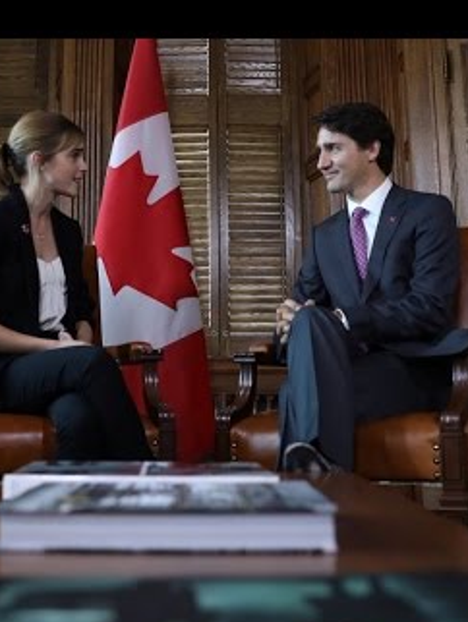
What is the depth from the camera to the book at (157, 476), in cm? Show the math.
Opposite edges: (1, 481), (260, 465)
Real size parallel to the image plane: about 29.1 cm
Size in pixels = sqrt((260 - 1)^2 + (481 - 465)^2) = 259 px
Focal length: about 730 px
Depth = focal length * real size / size in pixels = 730 * 29.1 / 259 = 82.0 cm
